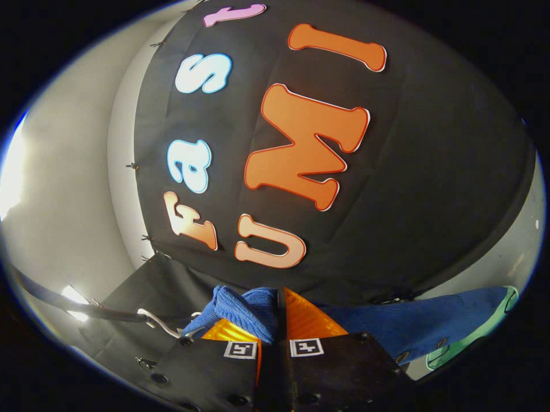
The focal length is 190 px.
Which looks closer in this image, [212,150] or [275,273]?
[212,150]

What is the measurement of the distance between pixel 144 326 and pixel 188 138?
3.463 feet

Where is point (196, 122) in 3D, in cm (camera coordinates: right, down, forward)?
(-29.7, -36.9, 59.6)

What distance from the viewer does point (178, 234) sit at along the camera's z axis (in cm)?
88.4

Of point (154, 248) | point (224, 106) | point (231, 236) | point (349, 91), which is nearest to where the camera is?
point (349, 91)

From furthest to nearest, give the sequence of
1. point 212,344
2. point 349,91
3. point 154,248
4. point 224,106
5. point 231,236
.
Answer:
point 154,248 > point 231,236 > point 224,106 > point 349,91 > point 212,344

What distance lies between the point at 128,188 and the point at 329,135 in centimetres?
119.7

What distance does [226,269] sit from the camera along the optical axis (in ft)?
2.878

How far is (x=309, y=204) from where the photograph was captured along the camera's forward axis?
62.0 centimetres

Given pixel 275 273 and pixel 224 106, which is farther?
pixel 275 273

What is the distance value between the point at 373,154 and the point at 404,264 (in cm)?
56.3

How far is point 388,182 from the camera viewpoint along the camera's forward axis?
0.506 metres

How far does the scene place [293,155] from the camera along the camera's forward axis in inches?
21.73

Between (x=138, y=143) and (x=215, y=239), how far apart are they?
715 mm

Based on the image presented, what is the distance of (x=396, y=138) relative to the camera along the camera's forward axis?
1.409ft

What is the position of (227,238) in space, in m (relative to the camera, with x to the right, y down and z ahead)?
(-0.212, 0.163, 0.788)

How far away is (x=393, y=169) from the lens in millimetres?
480

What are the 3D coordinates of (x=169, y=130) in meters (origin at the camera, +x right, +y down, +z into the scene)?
(-0.450, -0.374, 0.640)

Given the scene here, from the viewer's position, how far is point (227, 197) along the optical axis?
69.9 cm

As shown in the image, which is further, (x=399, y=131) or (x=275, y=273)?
(x=275, y=273)

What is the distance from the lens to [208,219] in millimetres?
774

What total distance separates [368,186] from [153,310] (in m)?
1.204

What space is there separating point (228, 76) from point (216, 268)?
1.004 metres
